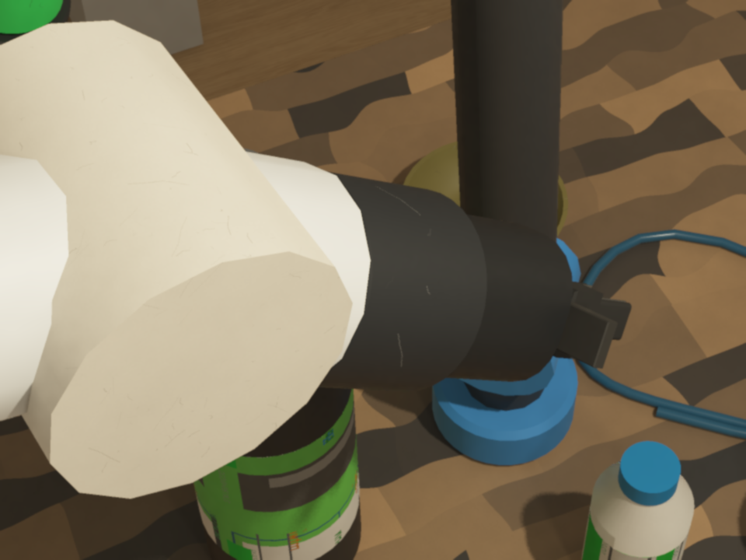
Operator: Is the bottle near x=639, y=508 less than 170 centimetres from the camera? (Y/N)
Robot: Y
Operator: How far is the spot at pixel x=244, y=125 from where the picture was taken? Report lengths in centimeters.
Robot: 112.4 centimetres
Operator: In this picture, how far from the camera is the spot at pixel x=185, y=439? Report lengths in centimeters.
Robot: 50.2 centimetres
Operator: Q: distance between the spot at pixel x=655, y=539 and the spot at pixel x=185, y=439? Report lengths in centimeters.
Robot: 39.9 centimetres
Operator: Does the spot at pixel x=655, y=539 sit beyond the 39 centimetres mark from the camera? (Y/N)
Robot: Y
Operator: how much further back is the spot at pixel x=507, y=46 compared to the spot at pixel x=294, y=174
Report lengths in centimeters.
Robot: 17.9 centimetres
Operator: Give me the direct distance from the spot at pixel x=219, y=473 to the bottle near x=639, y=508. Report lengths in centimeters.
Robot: 21.1 centimetres
